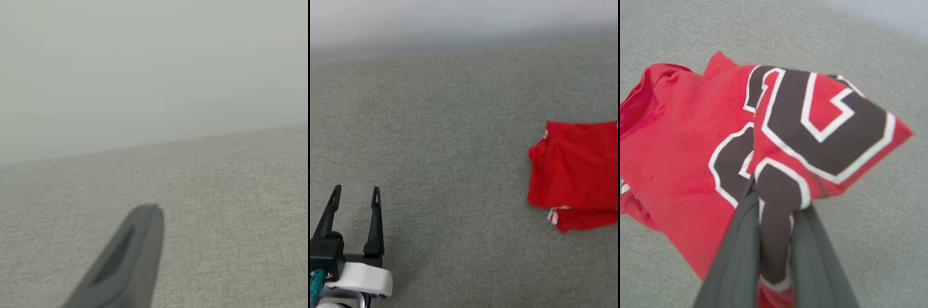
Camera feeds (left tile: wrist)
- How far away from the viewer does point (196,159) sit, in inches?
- Approximately 14.9in.
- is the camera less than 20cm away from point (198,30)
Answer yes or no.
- No.
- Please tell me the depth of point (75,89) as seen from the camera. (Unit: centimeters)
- Approximately 58.3cm.
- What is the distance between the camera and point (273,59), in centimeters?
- Approximately 54.5cm.
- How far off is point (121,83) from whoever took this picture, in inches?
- Approximately 22.6in.
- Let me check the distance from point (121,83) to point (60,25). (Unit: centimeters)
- Approximately 8.4cm.
